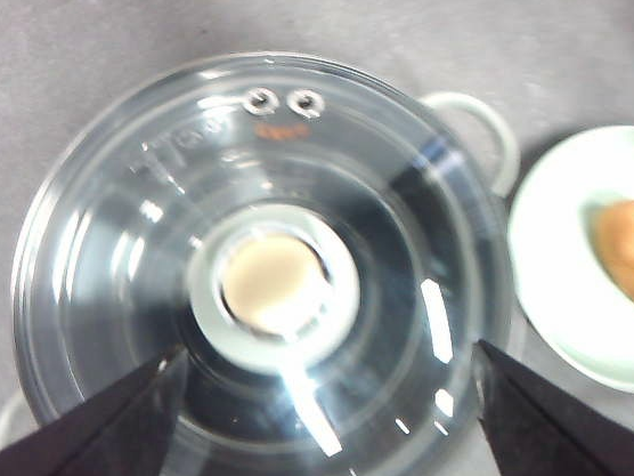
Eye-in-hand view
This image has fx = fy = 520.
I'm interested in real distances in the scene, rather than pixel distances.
### Next, the distance between point (187, 241) and point (216, 282). Tell me briefly.
Close to 16.1 centimeters.

### What is the true 3D distance from point (437, 409) to point (190, 402)? Tell me briefly.
Best guess: 15.8 centimeters.

### I need to know if point (448, 251) is closer than 22 centimeters to the camera.
no

### Who is nearer to the camera, point (187, 241) or point (437, 409)? Tell me briefly.
It looks like point (437, 409) is nearer.

### Compute the depth of point (175, 301) in camera coordinates. Tell me briefly.
Maybe 35.5 centimeters.

### What's the range from the camera to point (190, 402)? Tell me briefly.
Roughly 33.4 centimeters.

### Which is closer: point (382, 155), point (216, 282)? Tell me briefly.
Point (216, 282), by the look of it.

